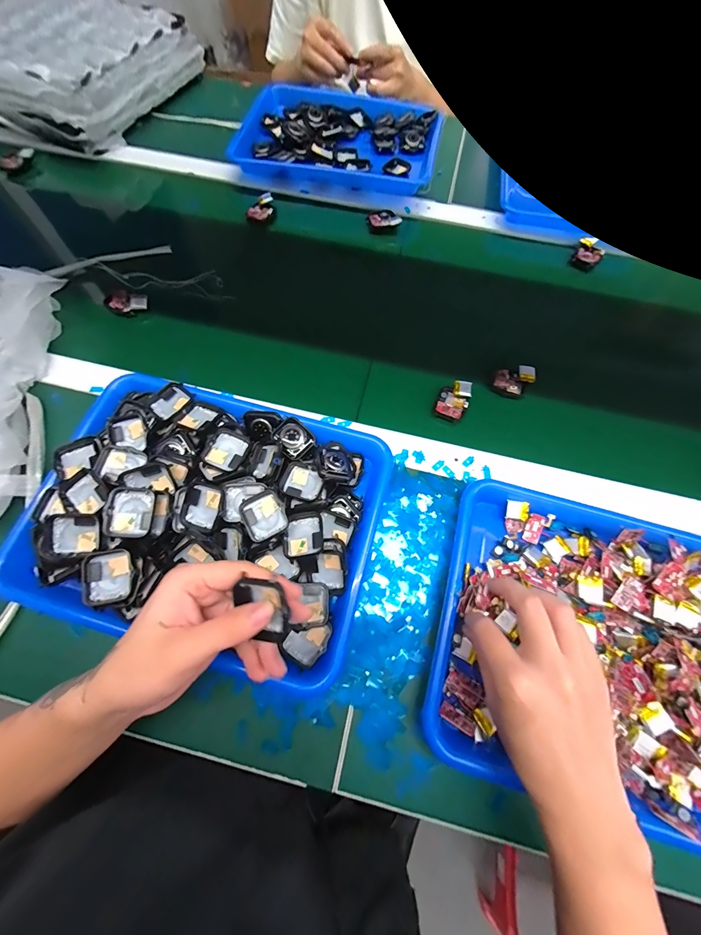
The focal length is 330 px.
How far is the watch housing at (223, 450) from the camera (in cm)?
33.3
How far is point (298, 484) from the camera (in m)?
0.33
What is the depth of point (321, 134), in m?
0.54
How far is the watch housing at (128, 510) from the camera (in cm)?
29.0
